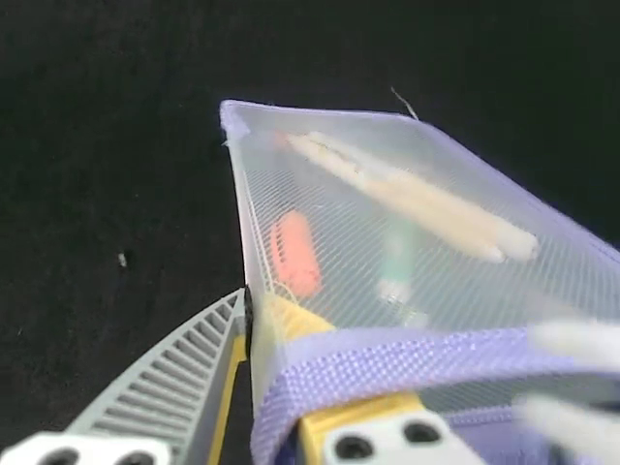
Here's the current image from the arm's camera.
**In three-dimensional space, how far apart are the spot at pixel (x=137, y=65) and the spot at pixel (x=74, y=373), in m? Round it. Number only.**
0.19

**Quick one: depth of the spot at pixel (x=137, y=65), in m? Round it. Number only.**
0.26

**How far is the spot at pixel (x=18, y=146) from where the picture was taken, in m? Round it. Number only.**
0.25

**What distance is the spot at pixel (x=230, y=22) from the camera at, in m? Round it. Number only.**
0.26

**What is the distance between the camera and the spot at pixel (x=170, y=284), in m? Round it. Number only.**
0.27

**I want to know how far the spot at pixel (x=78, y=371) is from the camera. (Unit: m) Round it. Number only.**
0.26

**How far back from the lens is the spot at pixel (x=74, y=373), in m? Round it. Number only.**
0.26

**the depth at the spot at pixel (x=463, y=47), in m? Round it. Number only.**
0.28

